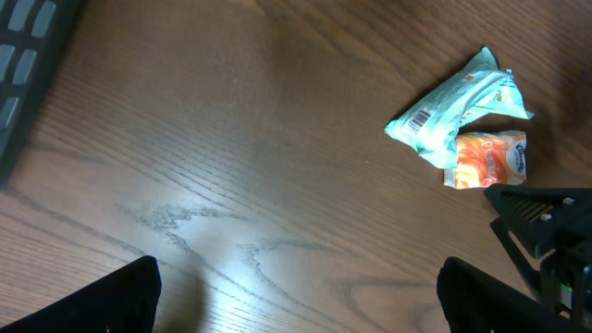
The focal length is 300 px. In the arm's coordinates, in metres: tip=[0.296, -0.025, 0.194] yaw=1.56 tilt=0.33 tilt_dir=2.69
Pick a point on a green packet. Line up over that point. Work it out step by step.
Green packet: pixel (479, 92)
Spot straight below the gripper: (266, 169)
Offset right in the image ≈ 0.184 m
Offset up in the image ≈ 0.073 m
Image right, in the arm's axes = (cos(yaw), sin(yaw)) = (cos(1.56), sin(1.56)) = (0.011, 1.000)
Image up, in the arm's axes = (-sin(yaw), cos(yaw)) = (-1.000, 0.011)
Move = offset right × image right + offset up × image up = 0.184 × (0.011, 1.000) + 0.073 × (-1.000, 0.011) = (-0.071, 0.185) m
Goal = tip + move = (0.296, -0.025) + (-0.071, 0.185) = (0.225, 0.160) m
Distance to move = √((-0.071)² + 0.185²) = 0.198 m
Lined up already (within 0.02 m)? 0.198 ≥ 0.02, so no
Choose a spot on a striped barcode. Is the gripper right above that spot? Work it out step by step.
Striped barcode: pixel (422, 116)
Spot straight below the gripper: (266, 169)
Offset right in the image ≈ 0.142 m
Offset up in the image ≈ 0.053 m
Image right, in the arm's axes = (cos(yaw), sin(yaw)) = (cos(1.56), sin(1.56)) = (0.011, 1.000)
Image up, in the arm's axes = (-sin(yaw), cos(yaw)) = (-1.000, 0.011)
Move = offset right × image right + offset up × image up = 0.142 × (0.011, 1.000) + 0.053 × (-1.000, 0.011) = (-0.051, 0.143) m
Goal = tip + move = (0.296, -0.025) + (-0.051, 0.143) = (0.245, 0.118) m
Distance to move = √((-0.051)² + 0.143²) = 0.152 m
Lined up (within 0.02 m)? 0.152 ≥ 0.02, so no
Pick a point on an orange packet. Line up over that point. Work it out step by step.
Orange packet: pixel (492, 158)
Spot straight below the gripper: (266, 169)
Offset right in the image ≈ 0.217 m
Offset up in the image ≈ 0.012 m
Image right, in the arm's axes = (cos(yaw), sin(yaw)) = (cos(1.56), sin(1.56)) = (0.011, 1.000)
Image up, in the arm's axes = (-sin(yaw), cos(yaw)) = (-1.000, 0.011)
Move = offset right × image right + offset up × image up = 0.217 × (0.011, 1.000) + 0.012 × (-1.000, 0.011) = (-0.010, 0.217) m
Goal = tip + move = (0.296, -0.025) + (-0.010, 0.217) = (0.286, 0.192) m
Distance to move = √((-0.010)² + 0.217²) = 0.217 m
Lined up already (within 0.02 m)? 0.217 ≥ 0.02, so no
